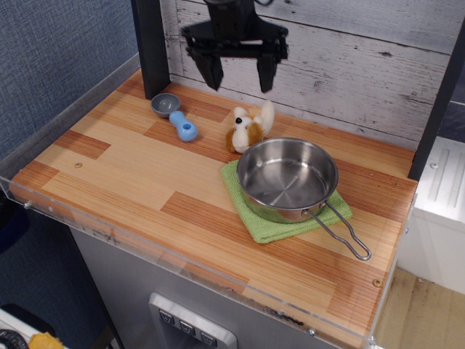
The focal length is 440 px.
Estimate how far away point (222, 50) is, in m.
0.423
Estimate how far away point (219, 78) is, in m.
0.467
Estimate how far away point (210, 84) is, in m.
0.455
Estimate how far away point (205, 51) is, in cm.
42.5
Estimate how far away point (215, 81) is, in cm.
45.5
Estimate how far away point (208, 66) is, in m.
0.432
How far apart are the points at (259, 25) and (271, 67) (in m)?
0.039
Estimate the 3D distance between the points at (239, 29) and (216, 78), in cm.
7.8
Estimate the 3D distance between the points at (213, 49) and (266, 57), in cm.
5.6
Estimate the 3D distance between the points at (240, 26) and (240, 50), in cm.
3.2
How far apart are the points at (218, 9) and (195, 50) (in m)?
0.056
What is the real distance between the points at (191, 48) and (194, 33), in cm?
2.0
